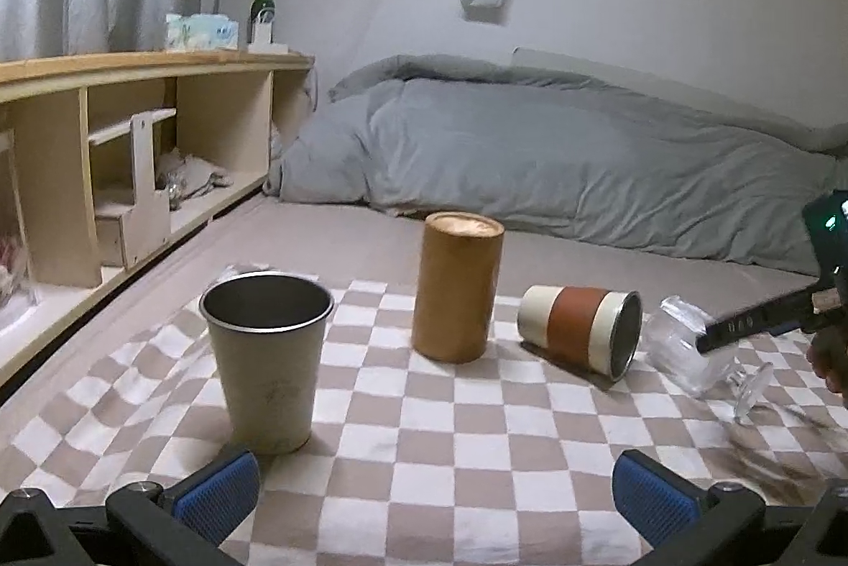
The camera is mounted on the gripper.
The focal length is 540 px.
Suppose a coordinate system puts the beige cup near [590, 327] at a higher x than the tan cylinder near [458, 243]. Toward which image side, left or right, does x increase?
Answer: right
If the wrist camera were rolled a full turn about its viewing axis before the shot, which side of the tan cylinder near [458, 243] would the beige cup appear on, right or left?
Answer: right
